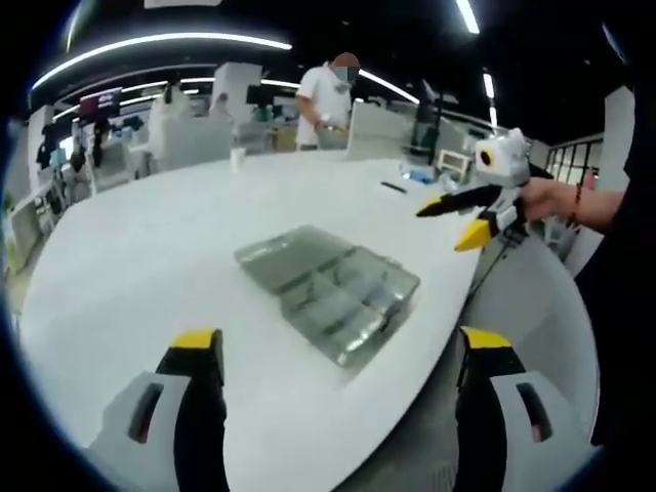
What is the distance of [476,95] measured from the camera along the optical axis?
3428 mm

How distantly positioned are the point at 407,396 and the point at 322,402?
9.4 centimetres

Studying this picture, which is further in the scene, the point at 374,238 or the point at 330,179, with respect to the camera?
the point at 330,179

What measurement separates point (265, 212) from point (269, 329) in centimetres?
33.3

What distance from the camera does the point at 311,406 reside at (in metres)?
0.17

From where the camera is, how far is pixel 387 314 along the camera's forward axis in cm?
24.0

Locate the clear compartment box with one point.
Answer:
(328, 292)

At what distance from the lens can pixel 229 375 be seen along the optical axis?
180 mm

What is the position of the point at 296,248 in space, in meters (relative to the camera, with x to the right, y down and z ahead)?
(-0.070, 0.016, 0.372)

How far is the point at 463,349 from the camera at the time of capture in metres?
0.08

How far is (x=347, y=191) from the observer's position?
72.7cm

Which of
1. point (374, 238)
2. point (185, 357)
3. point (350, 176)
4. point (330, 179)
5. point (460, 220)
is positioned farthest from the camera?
point (350, 176)

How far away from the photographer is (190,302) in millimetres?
249

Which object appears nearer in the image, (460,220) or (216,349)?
(216,349)

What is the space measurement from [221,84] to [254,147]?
8.985 ft

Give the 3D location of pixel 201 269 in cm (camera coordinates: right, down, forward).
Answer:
(-22.7, 5.0, 31.1)

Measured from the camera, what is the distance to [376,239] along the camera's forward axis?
0.47 metres

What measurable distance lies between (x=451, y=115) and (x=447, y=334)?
19.879 feet
